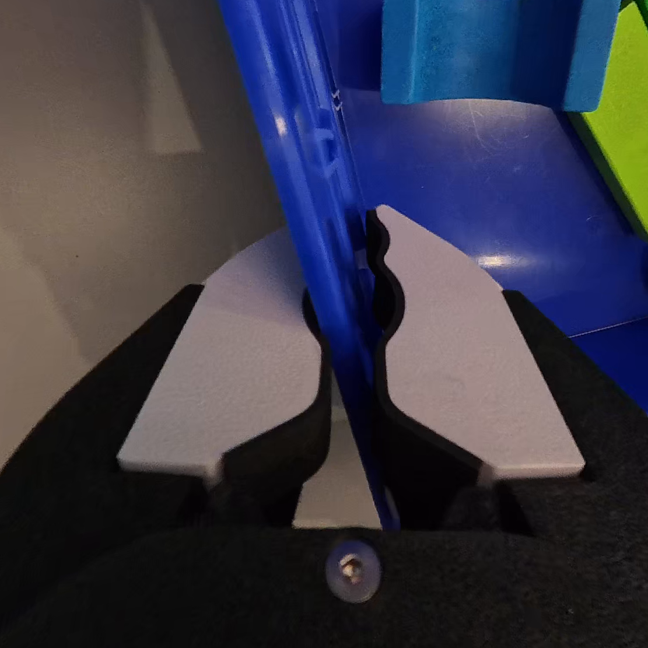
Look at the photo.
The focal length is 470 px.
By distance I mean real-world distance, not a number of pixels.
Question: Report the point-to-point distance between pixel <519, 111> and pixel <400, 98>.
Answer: 5.8 cm.

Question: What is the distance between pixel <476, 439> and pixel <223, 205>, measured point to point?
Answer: 13.6 cm.

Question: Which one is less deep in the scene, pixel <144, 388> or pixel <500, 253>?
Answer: Pixel <144, 388>.

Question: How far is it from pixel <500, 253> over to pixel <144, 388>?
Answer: 15.5 cm.

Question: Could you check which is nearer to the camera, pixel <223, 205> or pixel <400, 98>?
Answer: Pixel <400, 98>.

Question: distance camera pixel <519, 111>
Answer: 15.6 cm.

